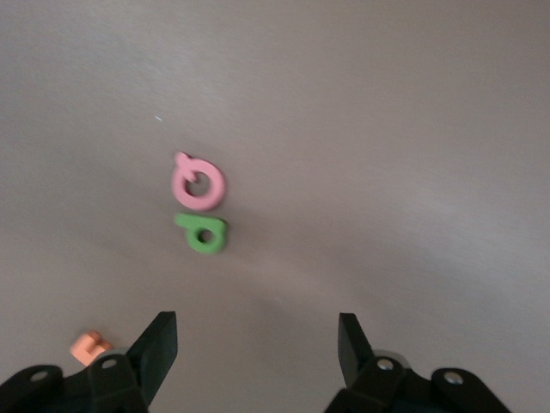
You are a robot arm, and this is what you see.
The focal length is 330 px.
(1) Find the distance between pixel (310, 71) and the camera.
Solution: 21.2 cm
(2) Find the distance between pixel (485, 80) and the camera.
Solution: 21.3 cm
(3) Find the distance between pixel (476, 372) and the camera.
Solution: 24.6 cm
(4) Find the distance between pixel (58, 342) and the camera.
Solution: 24.3 cm
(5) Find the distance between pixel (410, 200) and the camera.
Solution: 22.5 cm
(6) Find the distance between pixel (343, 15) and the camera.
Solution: 20.6 cm
